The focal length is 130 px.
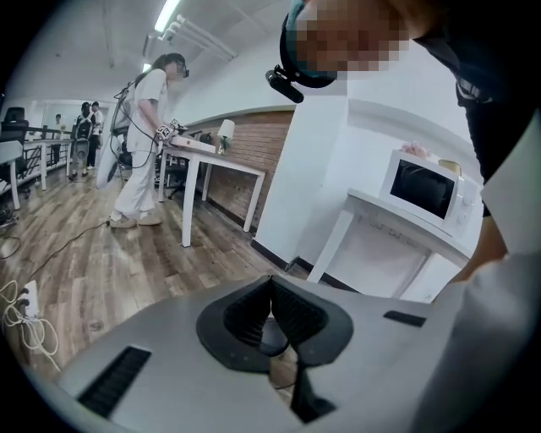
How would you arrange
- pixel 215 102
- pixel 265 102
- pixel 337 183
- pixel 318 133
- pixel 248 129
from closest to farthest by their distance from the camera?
1. pixel 318 133
2. pixel 337 183
3. pixel 265 102
4. pixel 248 129
5. pixel 215 102

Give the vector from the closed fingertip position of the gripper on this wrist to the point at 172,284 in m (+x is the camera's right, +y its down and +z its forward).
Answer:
(-0.578, 0.365, 0.488)

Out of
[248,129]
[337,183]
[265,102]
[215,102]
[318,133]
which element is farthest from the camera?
[215,102]

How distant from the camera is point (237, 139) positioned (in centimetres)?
161.4

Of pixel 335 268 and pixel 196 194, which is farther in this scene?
pixel 196 194

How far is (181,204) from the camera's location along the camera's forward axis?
1720mm

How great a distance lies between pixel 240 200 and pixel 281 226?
31.86 inches

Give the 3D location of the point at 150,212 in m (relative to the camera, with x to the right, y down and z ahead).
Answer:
(-1.214, -0.018, 1.029)

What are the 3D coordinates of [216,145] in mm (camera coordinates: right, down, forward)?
(-878, -1162, 1925)

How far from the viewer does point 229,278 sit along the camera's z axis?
0.811 metres

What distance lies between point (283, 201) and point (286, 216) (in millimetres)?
128

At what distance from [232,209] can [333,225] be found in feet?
4.261

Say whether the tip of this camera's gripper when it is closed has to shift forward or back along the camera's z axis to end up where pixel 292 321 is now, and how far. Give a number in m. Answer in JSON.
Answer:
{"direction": "back", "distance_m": 0.034}

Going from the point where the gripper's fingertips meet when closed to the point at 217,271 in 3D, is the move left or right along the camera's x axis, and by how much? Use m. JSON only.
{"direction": "left", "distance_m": 0.375}

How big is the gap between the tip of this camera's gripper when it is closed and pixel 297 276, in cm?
107.1

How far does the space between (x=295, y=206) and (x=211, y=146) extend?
2.753 ft

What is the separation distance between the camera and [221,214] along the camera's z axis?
1846 millimetres

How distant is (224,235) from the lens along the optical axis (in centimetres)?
132.3

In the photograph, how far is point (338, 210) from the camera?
3.115ft

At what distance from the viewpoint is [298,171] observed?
941mm

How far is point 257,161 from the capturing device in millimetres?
1437

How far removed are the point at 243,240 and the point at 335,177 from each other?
1.076 meters

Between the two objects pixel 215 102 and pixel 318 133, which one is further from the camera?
pixel 215 102

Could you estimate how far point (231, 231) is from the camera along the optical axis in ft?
4.751

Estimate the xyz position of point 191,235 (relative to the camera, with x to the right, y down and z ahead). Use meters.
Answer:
(-0.747, 0.205, 1.118)

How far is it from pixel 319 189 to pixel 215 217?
136.4cm
